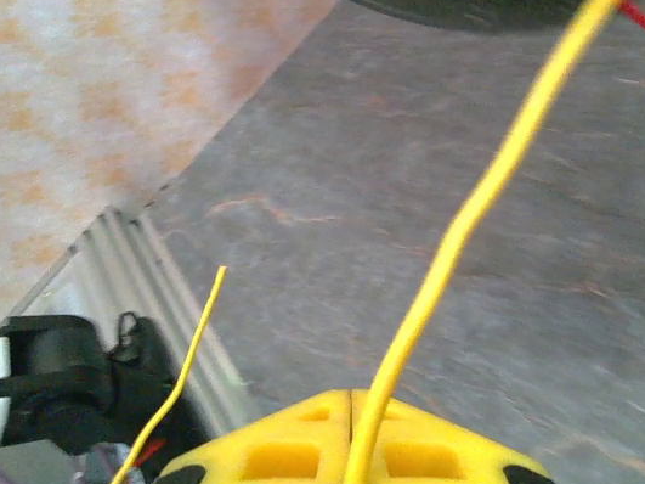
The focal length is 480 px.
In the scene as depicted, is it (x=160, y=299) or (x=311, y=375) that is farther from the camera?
(x=160, y=299)

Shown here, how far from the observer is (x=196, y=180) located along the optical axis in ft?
1.886

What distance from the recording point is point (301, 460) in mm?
73

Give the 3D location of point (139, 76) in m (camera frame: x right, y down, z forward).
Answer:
(-0.221, -0.201, 0.583)

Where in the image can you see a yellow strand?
(492, 189)

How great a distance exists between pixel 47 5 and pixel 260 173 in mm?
274

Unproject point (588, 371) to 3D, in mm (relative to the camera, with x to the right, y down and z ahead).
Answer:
(163, 79, 280)

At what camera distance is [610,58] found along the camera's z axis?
0.355m

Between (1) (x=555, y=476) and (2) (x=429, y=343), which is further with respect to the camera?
(2) (x=429, y=343)

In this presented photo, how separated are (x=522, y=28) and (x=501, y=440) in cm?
25.0

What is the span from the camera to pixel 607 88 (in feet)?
1.137

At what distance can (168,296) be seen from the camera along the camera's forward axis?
0.517m

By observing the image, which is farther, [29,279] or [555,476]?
[29,279]

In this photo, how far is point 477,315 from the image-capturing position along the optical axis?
331 millimetres

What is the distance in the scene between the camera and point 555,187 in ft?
1.107

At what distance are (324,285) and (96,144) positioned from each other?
375mm

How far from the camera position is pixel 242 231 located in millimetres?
495

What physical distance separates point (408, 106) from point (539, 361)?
0.261 metres
